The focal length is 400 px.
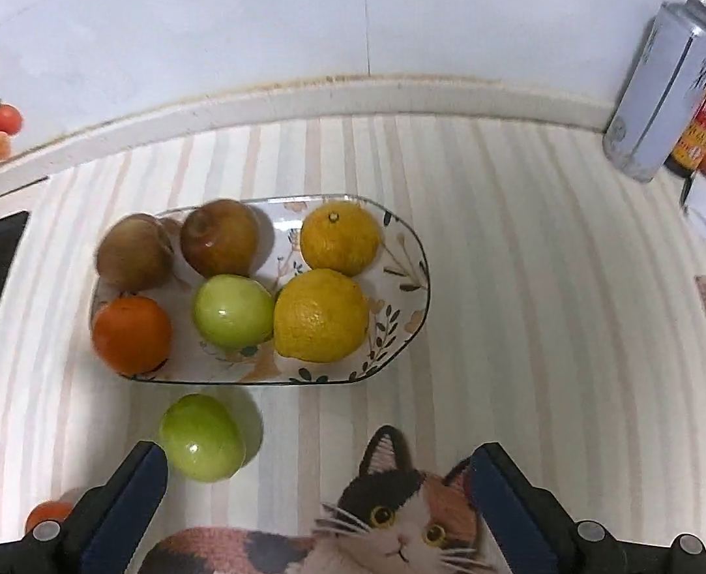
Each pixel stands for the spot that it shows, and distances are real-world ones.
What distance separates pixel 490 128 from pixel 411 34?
138 millimetres

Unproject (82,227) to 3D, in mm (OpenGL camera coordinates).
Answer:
(-299, 75, -375)

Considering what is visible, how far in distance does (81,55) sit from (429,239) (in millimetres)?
408

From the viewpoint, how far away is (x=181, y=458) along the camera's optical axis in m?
0.219

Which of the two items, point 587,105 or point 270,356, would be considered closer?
point 270,356

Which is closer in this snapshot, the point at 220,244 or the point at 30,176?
the point at 220,244

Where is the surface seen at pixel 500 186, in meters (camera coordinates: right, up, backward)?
(0.147, 0.102, -0.374)

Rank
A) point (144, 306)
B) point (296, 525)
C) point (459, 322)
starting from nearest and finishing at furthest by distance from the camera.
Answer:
point (296, 525) < point (144, 306) < point (459, 322)

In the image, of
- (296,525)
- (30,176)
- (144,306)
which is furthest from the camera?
(30,176)

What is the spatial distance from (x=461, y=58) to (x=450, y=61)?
12 mm

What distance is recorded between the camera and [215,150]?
0.411 metres

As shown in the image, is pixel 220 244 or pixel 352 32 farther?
pixel 352 32

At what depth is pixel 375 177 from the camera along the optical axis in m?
0.381

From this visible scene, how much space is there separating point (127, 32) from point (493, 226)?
40.5 cm

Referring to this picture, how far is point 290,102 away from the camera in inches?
15.94

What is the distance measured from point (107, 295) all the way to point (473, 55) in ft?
1.412

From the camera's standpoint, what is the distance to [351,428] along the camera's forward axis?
10.78 inches

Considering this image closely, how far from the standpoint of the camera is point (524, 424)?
27.0 cm

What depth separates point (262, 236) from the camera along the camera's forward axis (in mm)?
340

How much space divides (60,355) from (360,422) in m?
0.286

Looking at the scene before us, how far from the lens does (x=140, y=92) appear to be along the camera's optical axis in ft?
1.214

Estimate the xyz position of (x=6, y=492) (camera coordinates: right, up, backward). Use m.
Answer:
(-0.331, -0.187, -0.239)

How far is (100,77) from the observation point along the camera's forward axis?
33.7 cm
